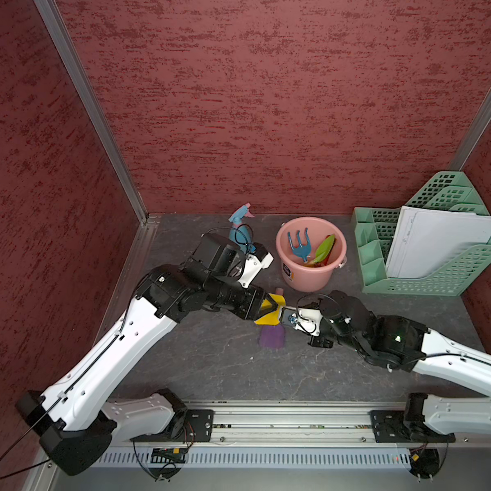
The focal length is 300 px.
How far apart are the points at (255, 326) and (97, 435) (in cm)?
54.6
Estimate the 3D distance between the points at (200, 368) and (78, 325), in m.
0.378
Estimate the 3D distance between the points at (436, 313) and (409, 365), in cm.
58.3
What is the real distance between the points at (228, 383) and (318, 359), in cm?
26.5
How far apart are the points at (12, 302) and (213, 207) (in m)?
0.732
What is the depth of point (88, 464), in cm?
42.6
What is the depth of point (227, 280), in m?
0.549
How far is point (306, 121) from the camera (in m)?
0.943
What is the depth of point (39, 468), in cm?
70.8
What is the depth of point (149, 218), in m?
1.261
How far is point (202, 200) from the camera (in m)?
1.215
